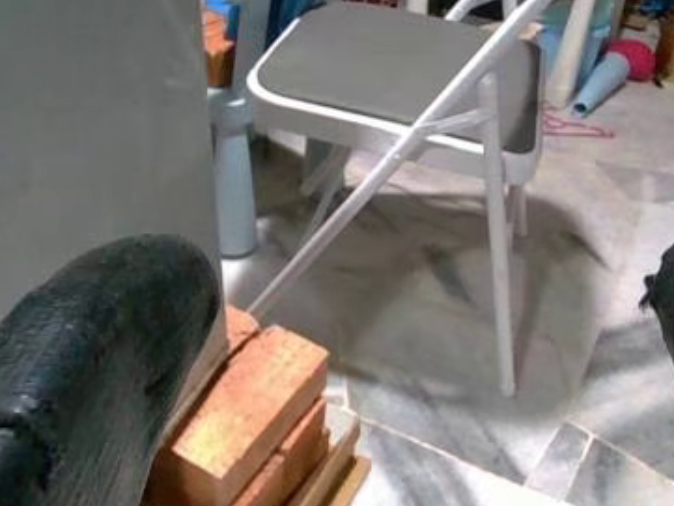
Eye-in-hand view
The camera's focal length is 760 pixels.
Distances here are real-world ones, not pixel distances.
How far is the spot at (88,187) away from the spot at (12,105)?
3.8 inches
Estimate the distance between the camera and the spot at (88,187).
20.7 inches
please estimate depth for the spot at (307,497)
33.3 inches
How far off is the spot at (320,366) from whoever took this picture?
33.8 inches
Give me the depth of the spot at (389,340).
45.0 inches
